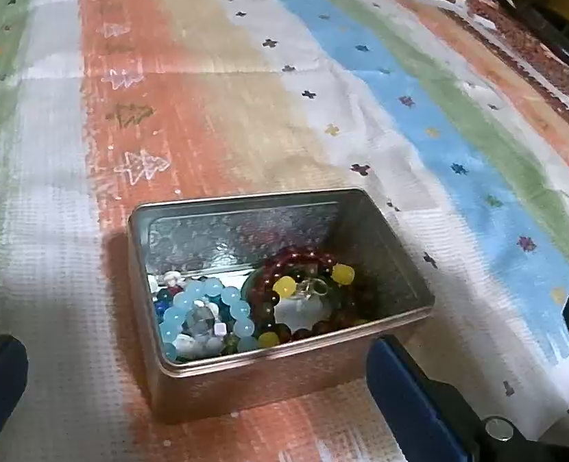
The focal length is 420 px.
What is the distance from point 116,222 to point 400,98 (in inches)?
14.79

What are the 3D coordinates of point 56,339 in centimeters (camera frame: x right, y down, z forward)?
(-12.2, 6.1, 20.0)

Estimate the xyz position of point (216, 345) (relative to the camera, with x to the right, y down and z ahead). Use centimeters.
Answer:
(-3.6, 6.4, 22.6)

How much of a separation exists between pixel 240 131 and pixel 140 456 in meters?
0.278

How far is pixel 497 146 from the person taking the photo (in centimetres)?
49.0

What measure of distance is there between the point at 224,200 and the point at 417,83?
0.428 meters

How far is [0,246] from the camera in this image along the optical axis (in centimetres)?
22.4

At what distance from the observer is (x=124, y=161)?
306 millimetres

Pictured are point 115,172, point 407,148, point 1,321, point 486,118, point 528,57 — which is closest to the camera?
point 1,321

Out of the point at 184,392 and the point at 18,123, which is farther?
the point at 18,123

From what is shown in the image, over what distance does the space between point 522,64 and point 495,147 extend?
20.96 inches

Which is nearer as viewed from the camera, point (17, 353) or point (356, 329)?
point (17, 353)

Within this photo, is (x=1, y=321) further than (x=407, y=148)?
No

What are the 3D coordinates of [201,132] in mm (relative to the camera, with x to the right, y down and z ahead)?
(-70, -85, 352)

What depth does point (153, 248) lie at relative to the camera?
219 mm

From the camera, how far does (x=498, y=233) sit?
364mm

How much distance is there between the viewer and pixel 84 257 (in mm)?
241

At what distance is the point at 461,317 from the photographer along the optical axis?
28.0 centimetres

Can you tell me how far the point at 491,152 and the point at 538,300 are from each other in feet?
0.723

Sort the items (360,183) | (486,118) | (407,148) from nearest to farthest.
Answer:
(360,183) → (407,148) → (486,118)

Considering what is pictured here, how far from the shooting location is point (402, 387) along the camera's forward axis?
9.4 centimetres

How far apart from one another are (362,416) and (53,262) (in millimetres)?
207

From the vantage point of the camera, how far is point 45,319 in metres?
0.205
